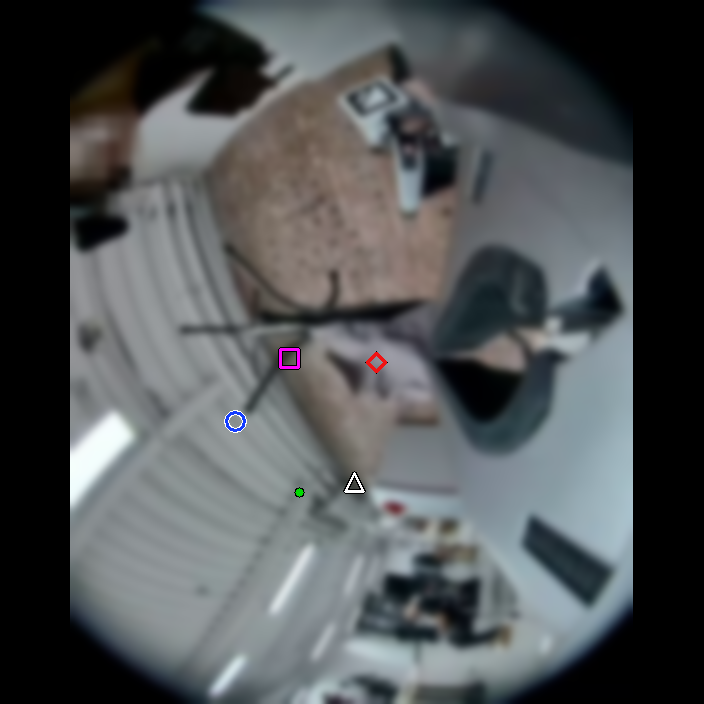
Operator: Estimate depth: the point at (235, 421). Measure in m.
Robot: 1.46 m
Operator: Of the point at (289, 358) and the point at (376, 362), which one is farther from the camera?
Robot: the point at (289, 358)
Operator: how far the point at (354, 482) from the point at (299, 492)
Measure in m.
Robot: 0.99 m
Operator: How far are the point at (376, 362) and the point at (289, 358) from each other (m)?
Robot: 1.32 m
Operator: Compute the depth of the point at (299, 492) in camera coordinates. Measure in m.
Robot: 1.98 m
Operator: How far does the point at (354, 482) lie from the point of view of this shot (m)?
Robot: 2.47 m
